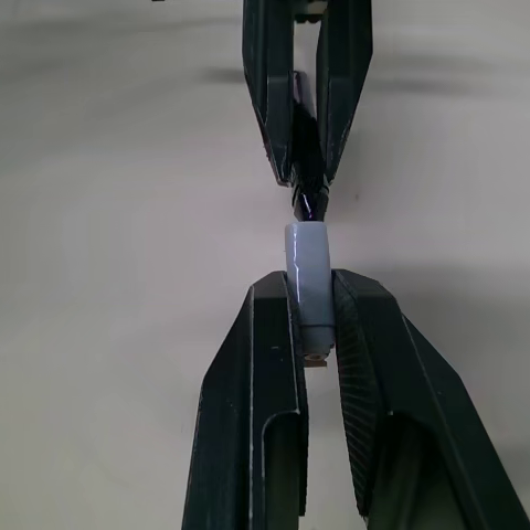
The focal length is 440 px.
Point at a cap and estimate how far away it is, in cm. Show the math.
Location: (306, 266)
Endpoints: (304, 221), (317, 360)
Size in the image = √((317 − 304)² + (360 − 221)²) = 140 px
Actual size ≈ 3.1 cm
Depth = focal length × actual size / size in the image = 440 × 3.1 / 140 = 9.7 cm
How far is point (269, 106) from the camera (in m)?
0.13
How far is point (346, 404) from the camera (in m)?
0.08
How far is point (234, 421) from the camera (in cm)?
6.0
